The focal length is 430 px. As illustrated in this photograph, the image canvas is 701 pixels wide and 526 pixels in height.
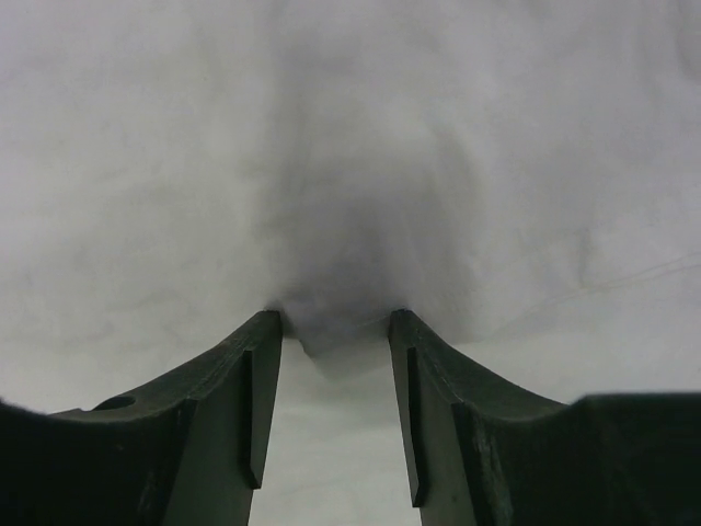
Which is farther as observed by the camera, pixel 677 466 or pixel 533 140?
pixel 533 140

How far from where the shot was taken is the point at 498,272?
145 mm

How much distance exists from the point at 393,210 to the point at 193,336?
0.286 feet

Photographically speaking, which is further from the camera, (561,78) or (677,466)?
(561,78)

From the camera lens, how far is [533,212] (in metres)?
0.135

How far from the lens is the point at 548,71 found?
0.384 ft

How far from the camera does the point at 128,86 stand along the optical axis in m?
0.120

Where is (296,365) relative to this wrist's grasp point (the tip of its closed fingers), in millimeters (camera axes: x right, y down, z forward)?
(-16, 19, 15)

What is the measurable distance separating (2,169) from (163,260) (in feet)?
0.177

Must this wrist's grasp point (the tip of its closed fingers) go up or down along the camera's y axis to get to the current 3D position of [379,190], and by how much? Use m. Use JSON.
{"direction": "up", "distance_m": 0.043}

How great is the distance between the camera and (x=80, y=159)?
129 mm

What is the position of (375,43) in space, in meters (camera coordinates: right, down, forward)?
(0.006, -0.060, 0.115)

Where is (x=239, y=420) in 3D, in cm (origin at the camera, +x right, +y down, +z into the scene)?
(-2.6, 3.5, 9.6)

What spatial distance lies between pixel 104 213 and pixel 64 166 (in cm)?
1.8

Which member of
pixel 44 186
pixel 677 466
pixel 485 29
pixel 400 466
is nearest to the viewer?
pixel 677 466

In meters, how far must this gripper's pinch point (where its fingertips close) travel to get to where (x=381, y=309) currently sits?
0.017

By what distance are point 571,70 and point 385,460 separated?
16.3cm

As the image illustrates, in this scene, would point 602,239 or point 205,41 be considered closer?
point 205,41

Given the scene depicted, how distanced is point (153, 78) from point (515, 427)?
12.5cm

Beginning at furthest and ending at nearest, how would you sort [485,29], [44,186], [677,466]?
[44,186] > [485,29] > [677,466]

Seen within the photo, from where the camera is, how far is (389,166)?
0.129 m

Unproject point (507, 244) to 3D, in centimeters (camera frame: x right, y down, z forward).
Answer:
(5.0, -0.7, 14.1)

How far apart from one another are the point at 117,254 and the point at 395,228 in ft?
0.306

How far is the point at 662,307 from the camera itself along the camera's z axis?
0.151 m

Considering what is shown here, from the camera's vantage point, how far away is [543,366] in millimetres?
163

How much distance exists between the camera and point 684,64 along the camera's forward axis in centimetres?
11.6

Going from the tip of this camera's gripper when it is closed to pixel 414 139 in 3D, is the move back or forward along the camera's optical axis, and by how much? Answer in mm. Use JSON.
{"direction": "back", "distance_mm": 23}
